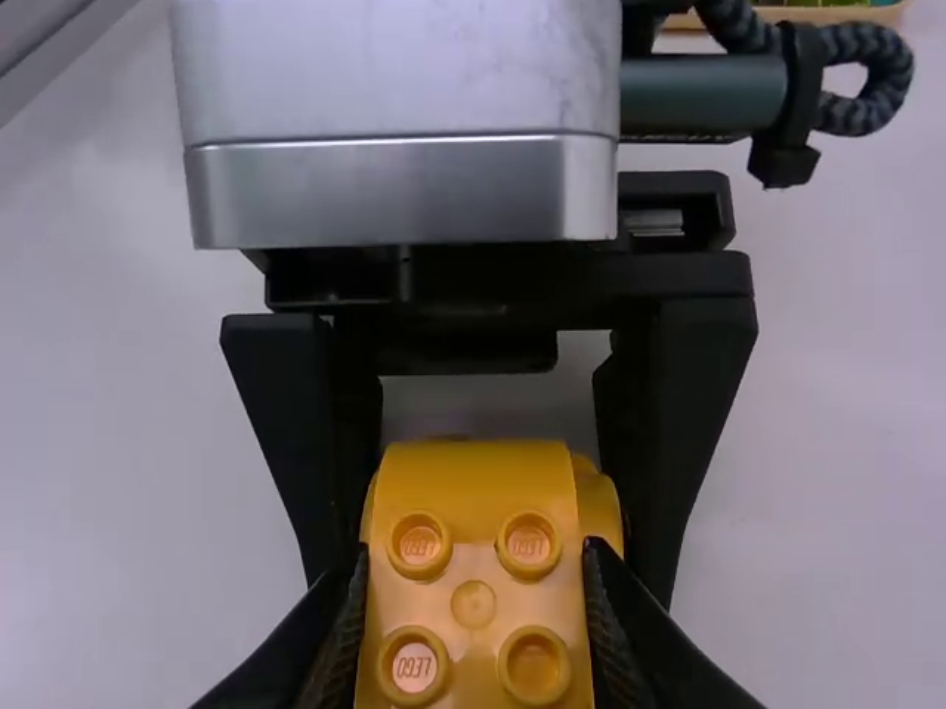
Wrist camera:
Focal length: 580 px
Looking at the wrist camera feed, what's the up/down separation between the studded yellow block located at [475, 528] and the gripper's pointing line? Offset is 0.008 m up.
